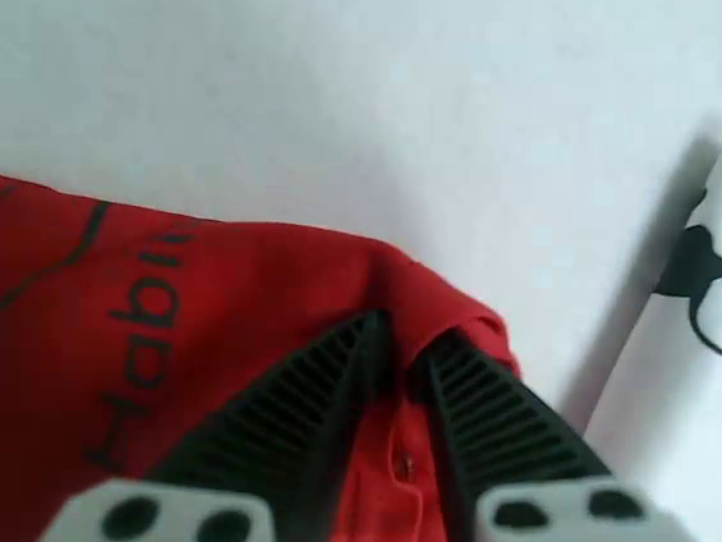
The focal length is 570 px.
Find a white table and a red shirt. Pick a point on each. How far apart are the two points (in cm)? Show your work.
White table: at (385, 68), depth ~ 16.5 cm
Red shirt: at (193, 304), depth ~ 14.6 cm
Gap across the image ~ 8.1 cm
Depth gap = 16.5 - 14.6 = 1.9 cm
Straight-line distance = sqrt(gap across the image**2 + depth gap**2) = sqrt(8.1**2 + 1.9**2) = 8.3 cm
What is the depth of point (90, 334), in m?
0.144
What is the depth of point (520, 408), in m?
0.099
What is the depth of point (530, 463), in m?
0.086
